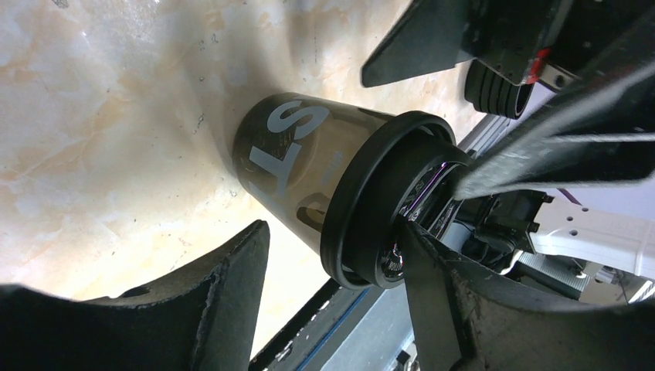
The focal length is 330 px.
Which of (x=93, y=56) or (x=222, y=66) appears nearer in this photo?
(x=93, y=56)

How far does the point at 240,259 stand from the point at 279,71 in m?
0.125

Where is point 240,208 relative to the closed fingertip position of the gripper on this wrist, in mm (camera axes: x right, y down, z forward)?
(-59, -5, 65)

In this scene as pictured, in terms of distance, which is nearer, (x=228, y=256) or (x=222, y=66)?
(x=228, y=256)

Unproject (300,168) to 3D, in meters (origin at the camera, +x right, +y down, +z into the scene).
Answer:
(-0.014, -0.007, 0.143)

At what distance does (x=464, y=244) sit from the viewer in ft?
2.368

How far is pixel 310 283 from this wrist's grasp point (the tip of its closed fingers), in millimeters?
197

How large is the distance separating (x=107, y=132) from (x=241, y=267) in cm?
8.6

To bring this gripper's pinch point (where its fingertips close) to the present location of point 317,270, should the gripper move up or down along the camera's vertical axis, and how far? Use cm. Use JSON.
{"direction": "down", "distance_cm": 6.4}

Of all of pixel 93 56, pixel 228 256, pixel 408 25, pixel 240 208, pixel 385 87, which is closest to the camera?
pixel 228 256

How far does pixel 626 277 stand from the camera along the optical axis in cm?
86.3

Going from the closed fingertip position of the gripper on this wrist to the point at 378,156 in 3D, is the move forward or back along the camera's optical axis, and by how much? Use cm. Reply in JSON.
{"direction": "back", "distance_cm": 2.8}

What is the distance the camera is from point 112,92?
5.20 inches

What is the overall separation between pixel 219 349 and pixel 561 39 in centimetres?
20.7

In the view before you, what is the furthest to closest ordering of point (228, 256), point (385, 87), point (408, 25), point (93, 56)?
point (385, 87) → point (408, 25) → point (93, 56) → point (228, 256)

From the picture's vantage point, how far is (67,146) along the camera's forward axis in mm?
128

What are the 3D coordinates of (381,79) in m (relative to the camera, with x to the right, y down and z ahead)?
(0.028, -0.061, 0.192)

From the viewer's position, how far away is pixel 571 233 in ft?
1.329

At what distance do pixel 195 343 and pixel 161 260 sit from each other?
129 mm

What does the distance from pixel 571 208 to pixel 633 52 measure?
0.389 metres

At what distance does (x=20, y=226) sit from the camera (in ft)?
0.416

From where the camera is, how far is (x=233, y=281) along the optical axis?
99 mm

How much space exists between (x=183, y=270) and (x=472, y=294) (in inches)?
2.91

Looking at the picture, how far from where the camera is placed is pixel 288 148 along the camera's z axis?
5.92 inches

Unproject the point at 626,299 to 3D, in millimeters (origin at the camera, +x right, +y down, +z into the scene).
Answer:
(777, 301, 875)

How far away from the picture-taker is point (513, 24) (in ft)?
0.581

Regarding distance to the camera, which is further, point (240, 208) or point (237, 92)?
point (240, 208)
